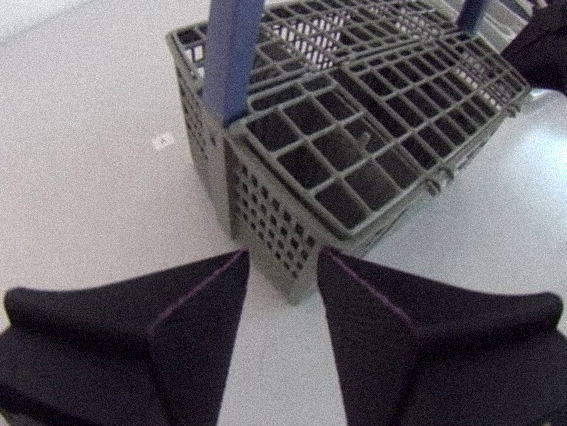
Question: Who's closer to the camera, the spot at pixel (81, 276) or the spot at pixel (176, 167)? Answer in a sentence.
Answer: The spot at pixel (81, 276) is nearer.

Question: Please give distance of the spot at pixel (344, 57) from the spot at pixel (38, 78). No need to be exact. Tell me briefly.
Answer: Best guess: 365 millimeters.

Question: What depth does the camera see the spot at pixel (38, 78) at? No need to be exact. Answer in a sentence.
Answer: It's about 282 millimeters away.

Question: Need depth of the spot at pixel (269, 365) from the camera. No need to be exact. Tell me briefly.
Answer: 189 millimeters, roughly.

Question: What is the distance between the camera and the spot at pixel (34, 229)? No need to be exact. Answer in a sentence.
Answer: I'd estimate 204 millimeters.

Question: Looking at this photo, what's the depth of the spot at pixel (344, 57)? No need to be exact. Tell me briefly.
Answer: About 157 millimeters.

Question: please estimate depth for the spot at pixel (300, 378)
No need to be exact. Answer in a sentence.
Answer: The depth is 187 millimeters.

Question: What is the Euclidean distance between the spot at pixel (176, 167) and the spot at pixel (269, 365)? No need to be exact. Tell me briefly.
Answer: Around 167 millimeters, point to point.

